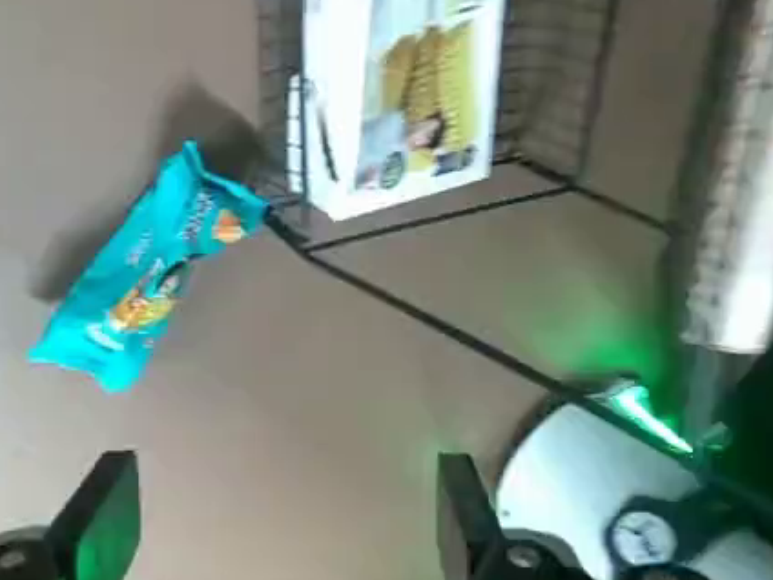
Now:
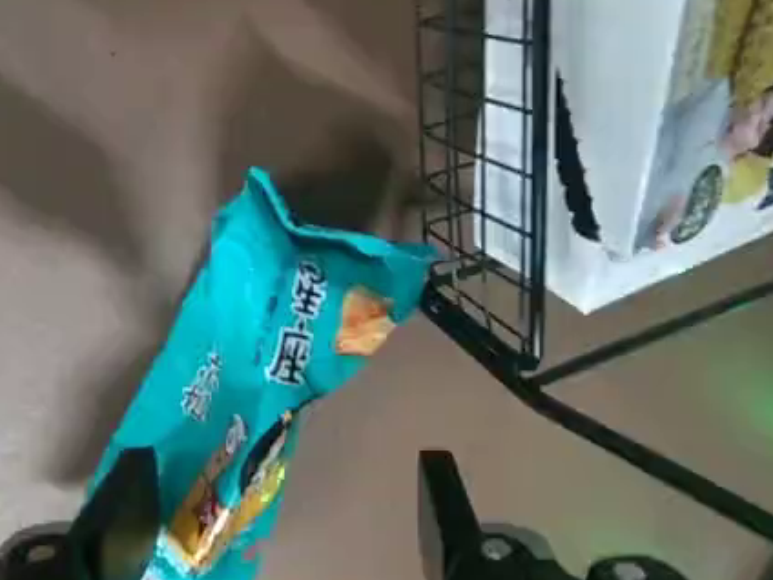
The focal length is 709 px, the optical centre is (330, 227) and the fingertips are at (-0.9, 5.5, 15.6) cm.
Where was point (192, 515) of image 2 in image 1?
[125, 304]
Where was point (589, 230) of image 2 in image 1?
[334, 178]
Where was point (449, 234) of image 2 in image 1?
[279, 182]
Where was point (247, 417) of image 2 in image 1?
[164, 257]
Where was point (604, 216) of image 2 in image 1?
[339, 171]
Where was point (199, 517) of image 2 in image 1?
[130, 304]
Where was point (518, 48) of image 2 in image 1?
[300, 93]
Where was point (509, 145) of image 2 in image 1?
[299, 137]
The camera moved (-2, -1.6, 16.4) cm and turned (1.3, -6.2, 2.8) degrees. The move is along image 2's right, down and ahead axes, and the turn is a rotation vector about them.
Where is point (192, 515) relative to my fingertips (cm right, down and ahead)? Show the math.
In image 1: (125, 304)
Lens distortion: small
Without the rotation = (125, 304) rotated by (-1.3, 6.2, -2.8) degrees = (210, 326)
Parallax in y = 326 - 515 = -189 px
Pixels from centre = 326 - 227 = 99 px
Depth = (focal length * move down - pixels from centre * move ahead) / parallax = (709 * (-1.6) - 99 * 16.4) / (-189) = (-1134.4 - 1623.6) / (-189) = -2758 / (-189) = 14.6 cm
Right of the camera = (x - centre x) * depth / focal length = (192 - 330) * 14.6 / 709 = -2.8 cm
Down from the camera = (y - centre y) * depth / focal length = (515 - 227) * 14.6 / 709 = 5.9 cm
Offset = (right, down, depth) - fingertips = (-2.8, 5.9, 14.6) - (-0.9, 5.5, 15.6) = (-1.9, 0.4, -1.0) cm
Between the fingers? maybe
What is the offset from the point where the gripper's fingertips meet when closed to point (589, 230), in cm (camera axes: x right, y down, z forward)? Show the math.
In image 1: (334, 178)
Lens distortion: small
Without the rotation = (334, 178) rotated by (-1.3, 6.2, -2.8) degrees = (409, 192)
Parallax in x = 409 - 589 = -180 px
Pixels from centre = 409 - 330 = 79 px
Depth = (focal length * move right - pixels from centre * move ahead) / parallax = (709 * (-2) - 79 * 16.4) / (-180) = (-1418 - 1295.6) / (-180) = -2713.6 / (-180) = 15.1 cm
Right of the camera = (x - centre x) * depth / focal length = (589 - 330) * 15.1 / 709 = 5.5 cm
Down from the camera = (y - centre y) * depth / focal length = (230 - 227) * 15.1 / 709 = 0.1 cm
Offset = (right, down, depth) - fingertips = (5.5, 0.1, 15.1) - (-0.9, 5.5, 15.6) = (6.4, -5.4, -0.5) cm
Between the fingers? no
